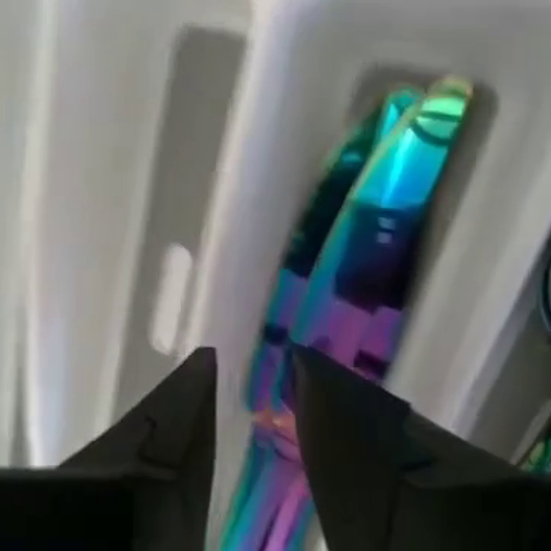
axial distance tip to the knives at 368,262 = 2.6 centimeters
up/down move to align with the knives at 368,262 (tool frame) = Up 1.5 centimeters
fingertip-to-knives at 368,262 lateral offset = Right 3.0 centimeters
